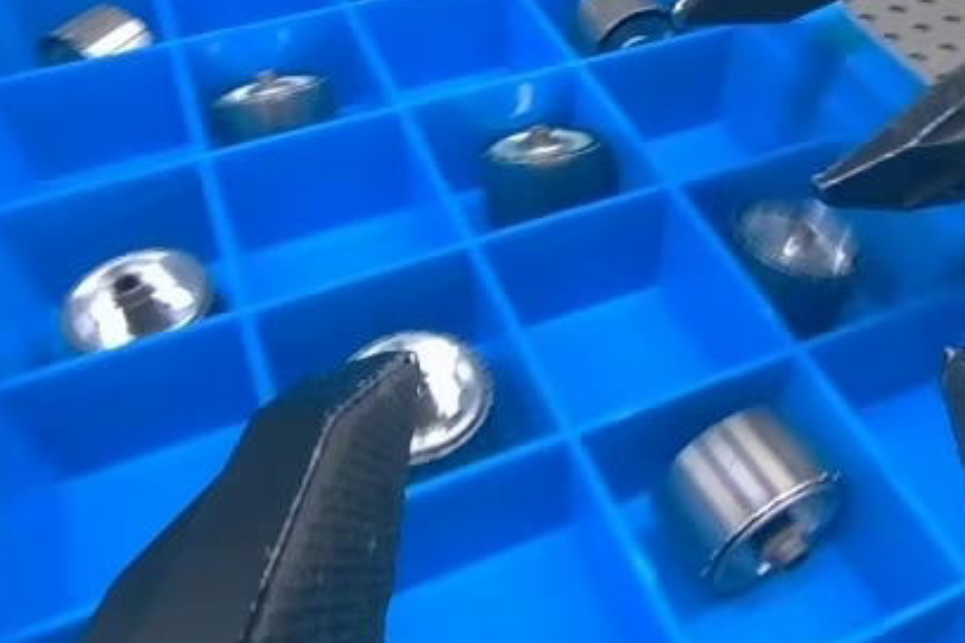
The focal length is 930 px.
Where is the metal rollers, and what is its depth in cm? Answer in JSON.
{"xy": [537, 167], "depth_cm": 23.9}
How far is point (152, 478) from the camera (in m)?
0.21
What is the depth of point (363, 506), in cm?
8.5
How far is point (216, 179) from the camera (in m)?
0.23
